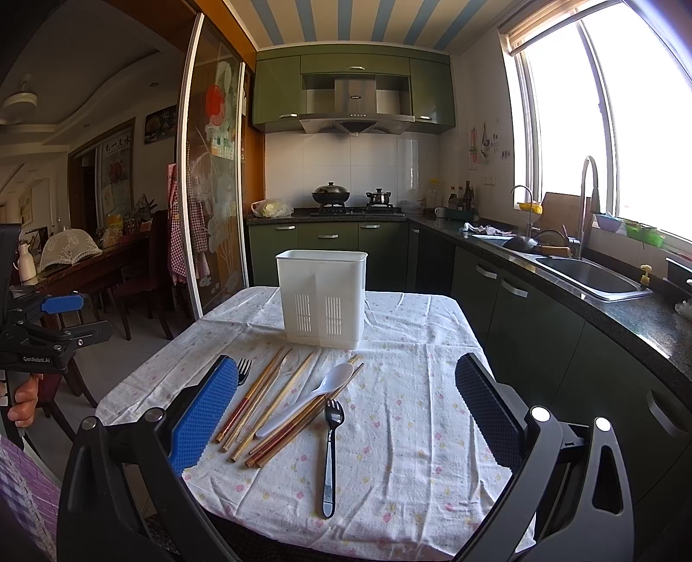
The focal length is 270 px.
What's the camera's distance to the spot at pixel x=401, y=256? About 82.9 inches from the camera.
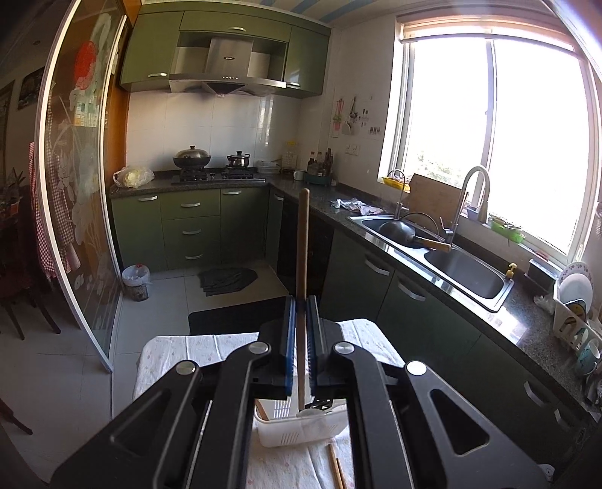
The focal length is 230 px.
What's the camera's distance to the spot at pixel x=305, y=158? About 84.4 inches from the camera.
